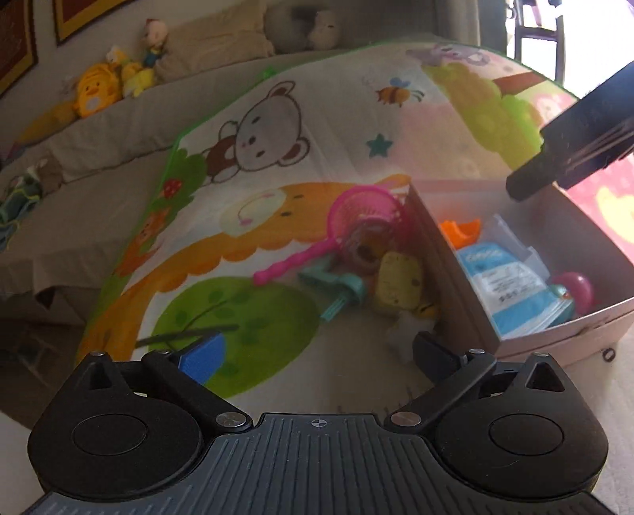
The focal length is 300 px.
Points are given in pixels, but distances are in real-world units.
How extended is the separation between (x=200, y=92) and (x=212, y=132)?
466mm

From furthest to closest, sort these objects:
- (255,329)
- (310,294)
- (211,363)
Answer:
(310,294)
(255,329)
(211,363)

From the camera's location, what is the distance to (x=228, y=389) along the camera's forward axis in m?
0.201

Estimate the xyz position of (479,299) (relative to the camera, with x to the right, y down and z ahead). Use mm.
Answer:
(94, 22, 154)

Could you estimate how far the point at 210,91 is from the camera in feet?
2.980

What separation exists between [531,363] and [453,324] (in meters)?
0.117

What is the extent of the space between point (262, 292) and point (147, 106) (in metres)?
1.104

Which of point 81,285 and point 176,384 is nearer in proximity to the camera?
point 176,384

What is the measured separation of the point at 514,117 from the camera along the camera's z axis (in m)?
0.373

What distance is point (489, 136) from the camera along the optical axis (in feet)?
1.284

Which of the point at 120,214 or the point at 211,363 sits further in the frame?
the point at 120,214

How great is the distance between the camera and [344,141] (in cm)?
49.2

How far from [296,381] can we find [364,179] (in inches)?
13.63

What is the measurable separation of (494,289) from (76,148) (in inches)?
62.09

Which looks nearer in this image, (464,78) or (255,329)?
(255,329)

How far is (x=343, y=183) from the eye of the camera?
0.454 metres

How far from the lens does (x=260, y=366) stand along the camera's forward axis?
0.215 m

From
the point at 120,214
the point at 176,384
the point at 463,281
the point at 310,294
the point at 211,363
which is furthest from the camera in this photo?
the point at 120,214

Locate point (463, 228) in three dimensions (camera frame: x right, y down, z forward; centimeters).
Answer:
(14.4, -3.3, 27.1)

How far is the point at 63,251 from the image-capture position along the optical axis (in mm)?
599

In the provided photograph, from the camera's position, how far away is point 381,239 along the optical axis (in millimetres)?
261

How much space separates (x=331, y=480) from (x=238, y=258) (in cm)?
28.9

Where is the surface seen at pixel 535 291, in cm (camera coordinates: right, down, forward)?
(16.3, 2.2, 17.9)
